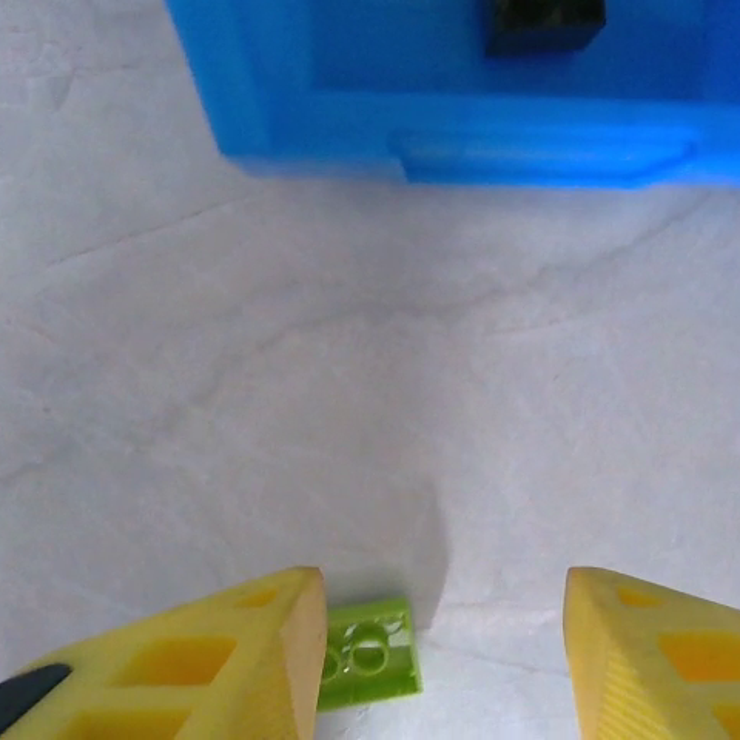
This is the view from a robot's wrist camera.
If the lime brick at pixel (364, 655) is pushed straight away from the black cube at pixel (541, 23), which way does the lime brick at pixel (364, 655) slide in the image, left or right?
left
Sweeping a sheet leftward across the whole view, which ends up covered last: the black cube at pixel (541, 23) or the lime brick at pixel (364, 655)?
the lime brick
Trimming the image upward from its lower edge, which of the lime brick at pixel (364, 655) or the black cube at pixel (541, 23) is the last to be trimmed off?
the black cube
